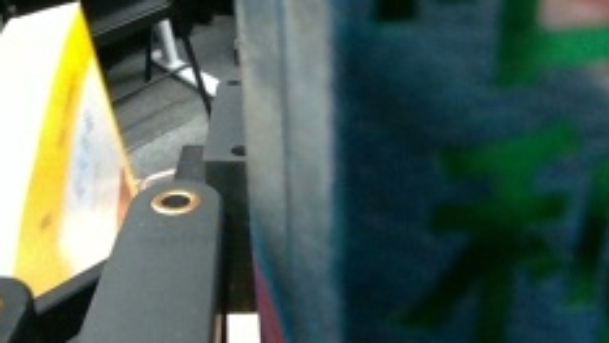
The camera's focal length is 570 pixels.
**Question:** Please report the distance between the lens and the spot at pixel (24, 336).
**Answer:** It's about 0.061 metres away.

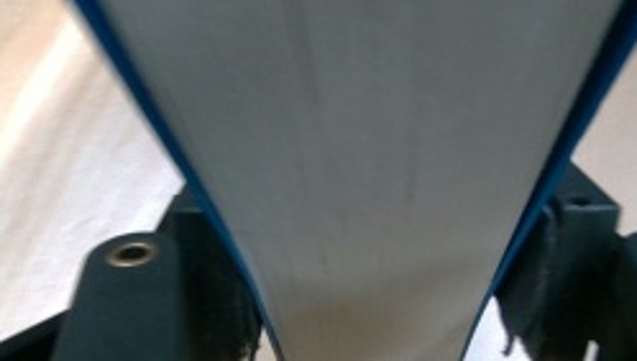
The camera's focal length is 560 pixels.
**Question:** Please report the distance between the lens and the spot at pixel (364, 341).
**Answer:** It's about 0.092 metres away.

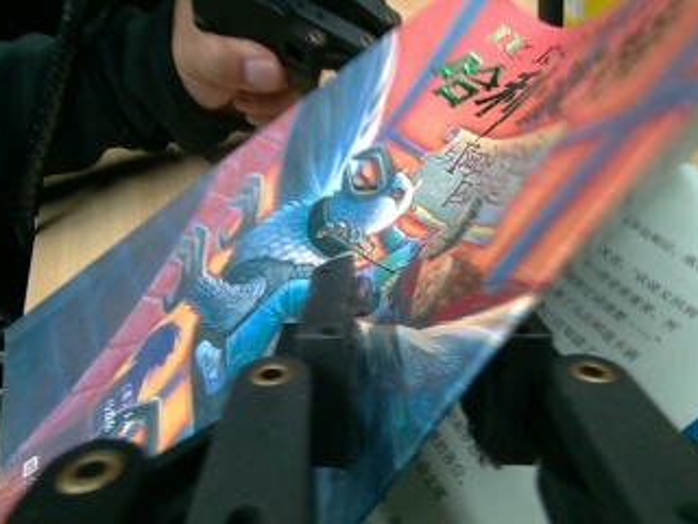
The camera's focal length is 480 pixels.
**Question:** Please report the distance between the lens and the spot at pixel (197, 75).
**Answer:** It's about 0.235 metres away.

